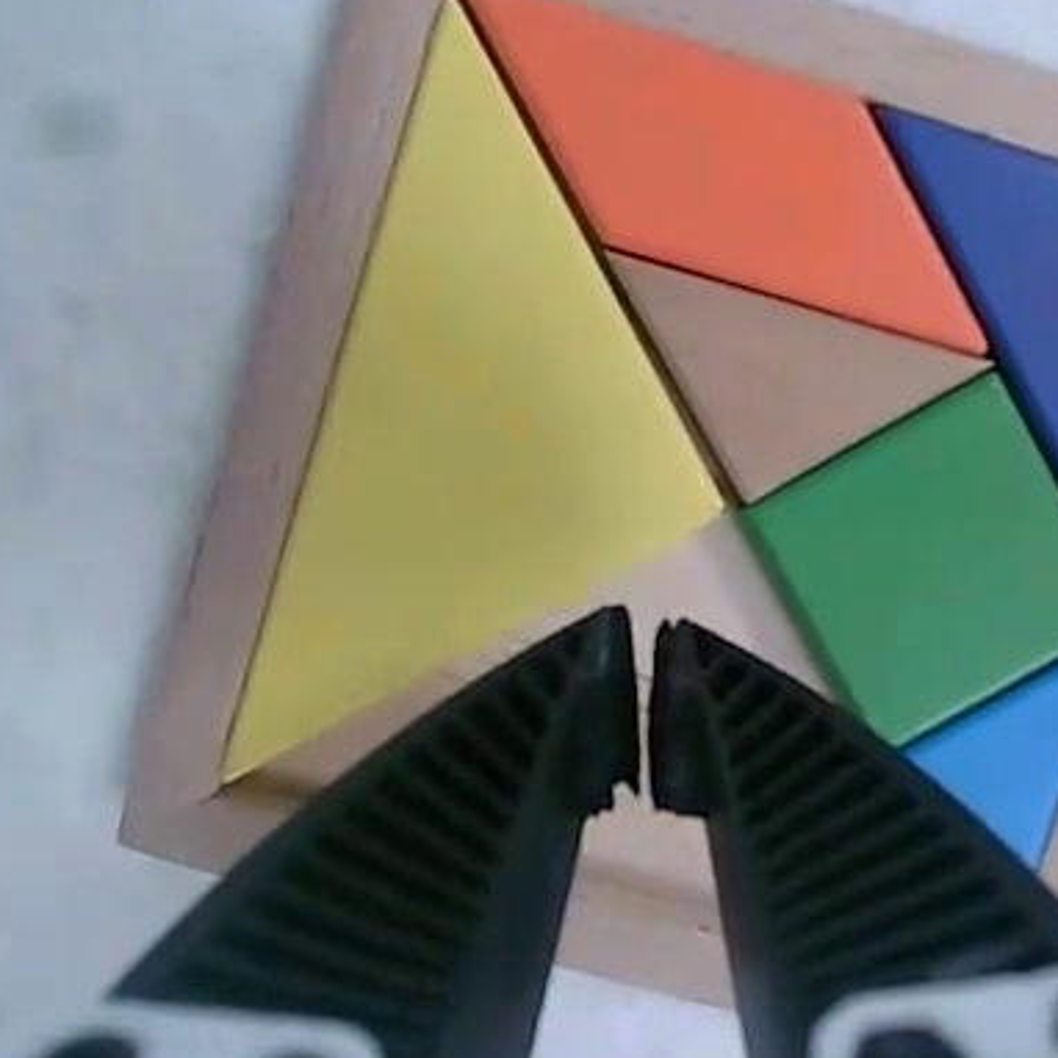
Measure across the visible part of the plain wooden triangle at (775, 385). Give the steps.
Actual span ≈ 2.4 cm
Edges: (744, 495), (798, 309)
Apparent span = √((798 - 744)² + (495 - 309)²) = 194 px
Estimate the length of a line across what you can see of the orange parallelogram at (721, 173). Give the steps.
Actual span ≈ 2.6 cm
Edges: (689, 272), (758, 64)
Apparent span = √((758 - 689)² + (272 - 64)²) = 219 px
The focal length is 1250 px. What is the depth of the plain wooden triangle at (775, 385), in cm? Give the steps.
Distance from the camera = focal length · actual span / apparent span = 1250 · 2.4 / 194 = 15.5 cm
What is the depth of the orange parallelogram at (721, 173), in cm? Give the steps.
Distance from the camera = focal length · actual span / apparent span = 1250 · 2.6 / 219 = 14.8 cm
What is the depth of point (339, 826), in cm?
9.7
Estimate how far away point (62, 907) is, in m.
0.160
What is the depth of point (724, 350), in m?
0.154
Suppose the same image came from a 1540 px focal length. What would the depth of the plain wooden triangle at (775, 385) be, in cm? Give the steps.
Distance from the camera = focal length · actual span / apparent span = 1540 · 2.4 / 194 = 19.1 cm
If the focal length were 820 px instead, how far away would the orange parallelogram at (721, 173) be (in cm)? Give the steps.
Distance from the camera = focal length · actual span / apparent span = 820 · 2.6 / 219 = 9.7 cm
